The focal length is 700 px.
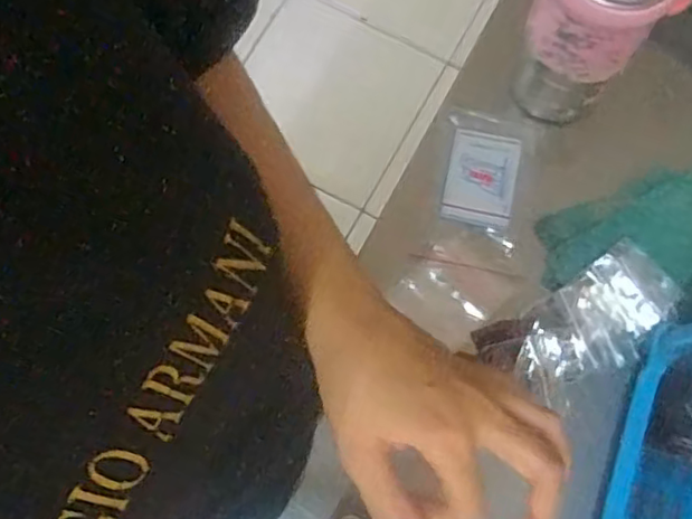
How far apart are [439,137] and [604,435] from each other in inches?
11.38

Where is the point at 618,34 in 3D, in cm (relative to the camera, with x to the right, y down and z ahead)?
(19.3, -15.9, 47.9)

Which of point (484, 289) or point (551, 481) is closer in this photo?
point (551, 481)

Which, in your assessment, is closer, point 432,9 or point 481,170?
point 481,170

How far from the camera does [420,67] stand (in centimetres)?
164.9

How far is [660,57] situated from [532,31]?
9.58 inches

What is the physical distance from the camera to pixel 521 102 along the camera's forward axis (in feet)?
2.105

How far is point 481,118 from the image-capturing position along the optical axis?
2.036 feet

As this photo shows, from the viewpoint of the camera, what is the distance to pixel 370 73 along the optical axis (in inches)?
66.55

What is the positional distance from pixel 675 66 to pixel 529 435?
0.527 metres

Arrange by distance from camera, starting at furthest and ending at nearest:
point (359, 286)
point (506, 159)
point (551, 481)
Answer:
point (506, 159)
point (359, 286)
point (551, 481)

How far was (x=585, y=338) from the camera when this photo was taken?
563mm

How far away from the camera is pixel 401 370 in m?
0.331

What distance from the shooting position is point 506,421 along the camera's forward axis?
0.329 metres

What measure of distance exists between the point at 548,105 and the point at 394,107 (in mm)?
1105

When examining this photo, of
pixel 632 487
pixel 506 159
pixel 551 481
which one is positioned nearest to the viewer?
pixel 551 481

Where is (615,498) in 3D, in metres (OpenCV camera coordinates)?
(0.216, 0.189, 0.547)

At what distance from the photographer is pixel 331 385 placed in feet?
1.124

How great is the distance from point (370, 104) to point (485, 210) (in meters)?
1.166

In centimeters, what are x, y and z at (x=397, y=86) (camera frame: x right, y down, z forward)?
(12.9, -42.0, 167.5)

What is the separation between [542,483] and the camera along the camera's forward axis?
322mm

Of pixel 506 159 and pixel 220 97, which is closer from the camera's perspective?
pixel 220 97

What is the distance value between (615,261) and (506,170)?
0.393 ft
